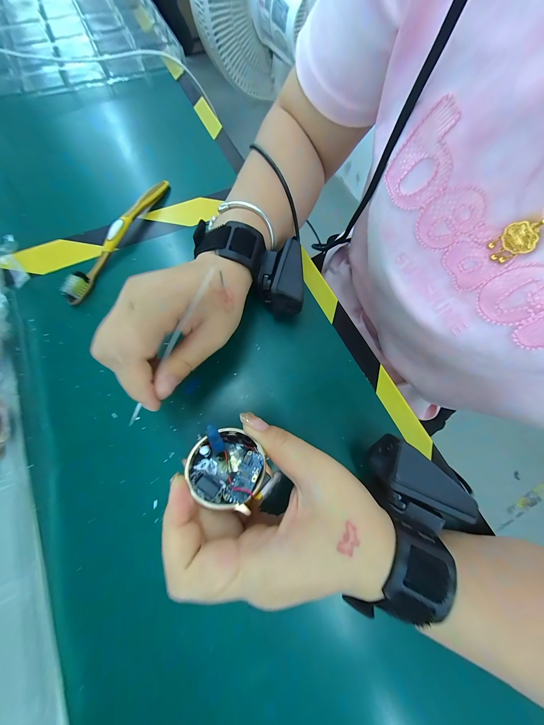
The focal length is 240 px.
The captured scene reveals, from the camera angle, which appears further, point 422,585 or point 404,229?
point 404,229

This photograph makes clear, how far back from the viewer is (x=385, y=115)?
0.599ft

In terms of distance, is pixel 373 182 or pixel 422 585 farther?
pixel 373 182

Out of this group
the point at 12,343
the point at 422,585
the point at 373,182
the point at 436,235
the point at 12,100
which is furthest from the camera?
the point at 12,100

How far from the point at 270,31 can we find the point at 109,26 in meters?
0.280

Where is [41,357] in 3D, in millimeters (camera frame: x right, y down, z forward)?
(-207, -4, 216)

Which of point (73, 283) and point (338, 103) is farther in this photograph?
point (73, 283)

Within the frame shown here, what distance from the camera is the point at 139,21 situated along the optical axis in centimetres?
44.0

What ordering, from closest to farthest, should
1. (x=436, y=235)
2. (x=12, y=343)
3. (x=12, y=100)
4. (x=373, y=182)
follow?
(x=436, y=235)
(x=373, y=182)
(x=12, y=343)
(x=12, y=100)

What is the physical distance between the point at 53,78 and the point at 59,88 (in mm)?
10

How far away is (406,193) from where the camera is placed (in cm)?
15.2

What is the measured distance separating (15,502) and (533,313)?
0.359 meters

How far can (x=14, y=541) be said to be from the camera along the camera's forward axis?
0.170 metres

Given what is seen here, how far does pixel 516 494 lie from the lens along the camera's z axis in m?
0.892

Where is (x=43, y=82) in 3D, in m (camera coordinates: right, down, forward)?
(-0.326, -0.401, 0.345)

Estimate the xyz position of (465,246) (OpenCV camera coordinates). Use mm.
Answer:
(124, -75, 155)

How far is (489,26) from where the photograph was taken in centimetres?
11.0

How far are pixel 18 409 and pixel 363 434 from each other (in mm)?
289

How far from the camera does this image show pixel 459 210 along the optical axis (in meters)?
0.144

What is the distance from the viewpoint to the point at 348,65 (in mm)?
177

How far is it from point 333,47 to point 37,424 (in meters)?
0.370

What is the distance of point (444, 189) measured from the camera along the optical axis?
0.140 metres

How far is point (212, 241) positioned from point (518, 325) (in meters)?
0.211
